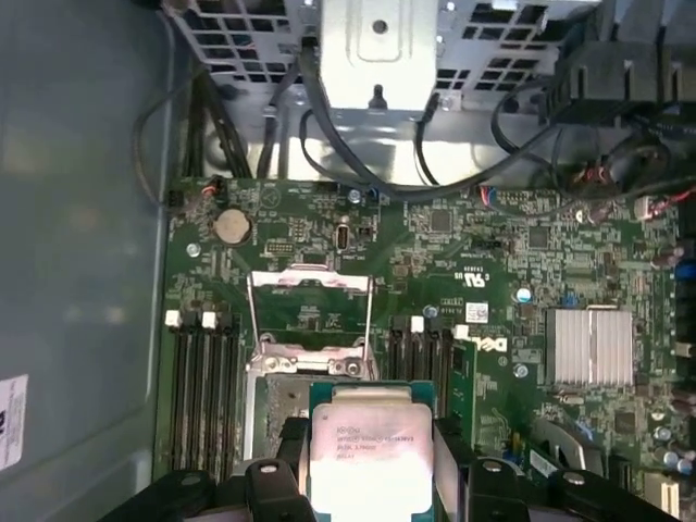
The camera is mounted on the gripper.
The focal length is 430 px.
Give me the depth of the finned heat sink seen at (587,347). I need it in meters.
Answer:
0.240
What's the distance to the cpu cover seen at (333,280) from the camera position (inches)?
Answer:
9.1
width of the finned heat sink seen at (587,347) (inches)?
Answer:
1.9
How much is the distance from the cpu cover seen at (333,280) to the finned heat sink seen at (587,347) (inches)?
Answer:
5.8
